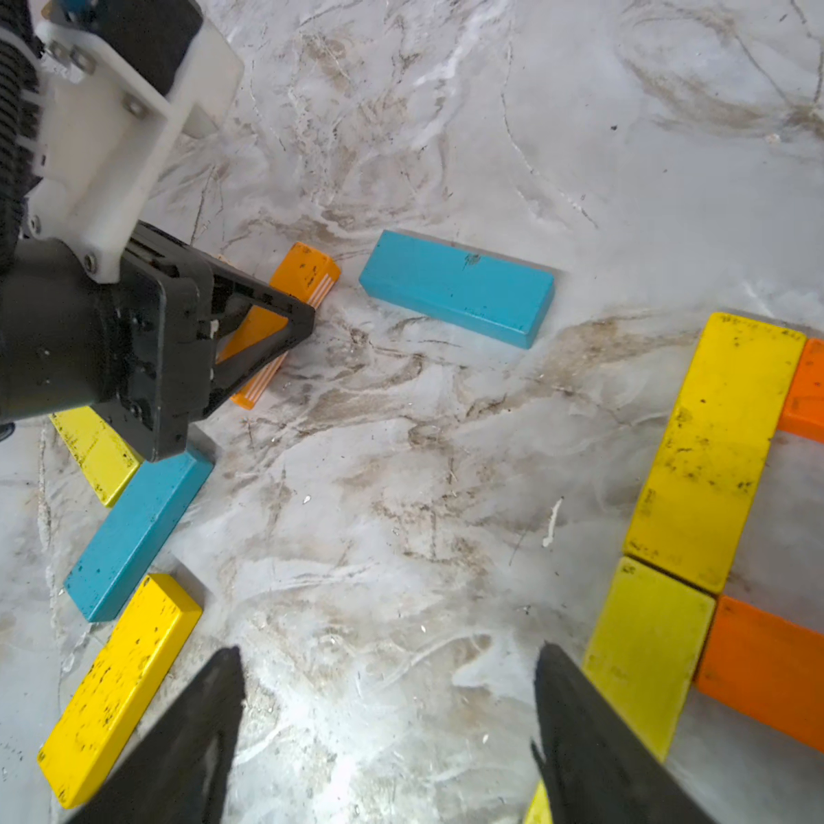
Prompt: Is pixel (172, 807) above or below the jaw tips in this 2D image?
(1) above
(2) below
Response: (2) below

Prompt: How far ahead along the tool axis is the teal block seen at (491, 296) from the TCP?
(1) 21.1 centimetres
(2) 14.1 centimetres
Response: (2) 14.1 centimetres

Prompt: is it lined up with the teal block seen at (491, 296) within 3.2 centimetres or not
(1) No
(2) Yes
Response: (1) No

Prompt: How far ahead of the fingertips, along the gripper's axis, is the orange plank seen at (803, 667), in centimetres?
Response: 2.7 centimetres

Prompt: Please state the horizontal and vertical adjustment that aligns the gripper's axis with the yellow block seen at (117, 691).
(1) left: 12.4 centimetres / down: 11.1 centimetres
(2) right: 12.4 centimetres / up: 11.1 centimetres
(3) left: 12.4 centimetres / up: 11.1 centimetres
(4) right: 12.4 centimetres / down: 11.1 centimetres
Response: (1) left: 12.4 centimetres / down: 11.1 centimetres

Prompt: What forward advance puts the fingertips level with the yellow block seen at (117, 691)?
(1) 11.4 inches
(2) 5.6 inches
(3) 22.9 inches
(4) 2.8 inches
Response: (4) 2.8 inches

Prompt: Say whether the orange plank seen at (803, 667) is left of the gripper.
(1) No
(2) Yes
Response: (1) No

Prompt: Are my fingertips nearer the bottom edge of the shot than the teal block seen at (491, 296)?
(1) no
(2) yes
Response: (2) yes

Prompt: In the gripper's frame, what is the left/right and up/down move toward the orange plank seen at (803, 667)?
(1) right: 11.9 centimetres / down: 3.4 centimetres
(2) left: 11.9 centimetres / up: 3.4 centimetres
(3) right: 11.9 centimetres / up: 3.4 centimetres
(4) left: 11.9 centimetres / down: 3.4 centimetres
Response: (1) right: 11.9 centimetres / down: 3.4 centimetres

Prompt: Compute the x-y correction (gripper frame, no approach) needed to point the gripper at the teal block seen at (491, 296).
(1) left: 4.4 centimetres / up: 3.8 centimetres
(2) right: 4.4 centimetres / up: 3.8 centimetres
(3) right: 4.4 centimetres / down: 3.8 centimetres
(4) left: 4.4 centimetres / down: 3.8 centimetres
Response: (2) right: 4.4 centimetres / up: 3.8 centimetres

